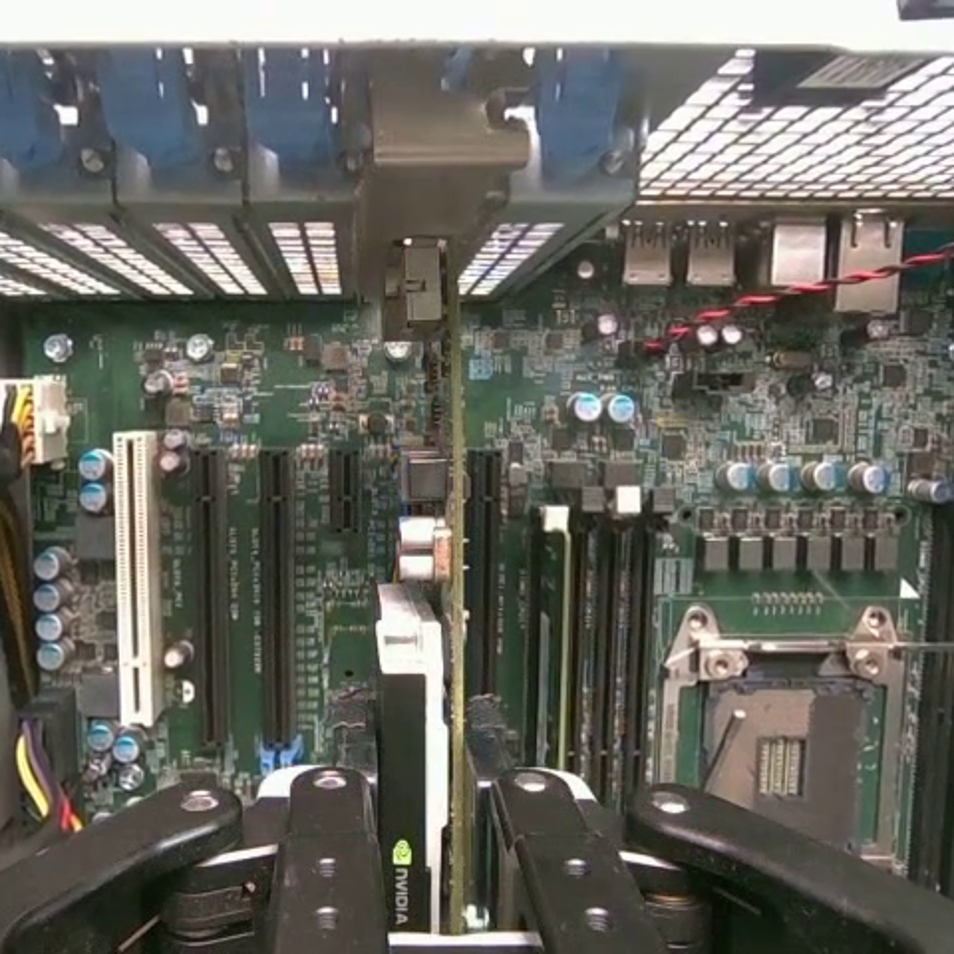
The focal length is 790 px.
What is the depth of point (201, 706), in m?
0.238
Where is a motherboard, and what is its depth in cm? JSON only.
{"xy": [702, 505], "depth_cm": 23.7}
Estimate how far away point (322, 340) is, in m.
0.232
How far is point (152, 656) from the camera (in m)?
0.229
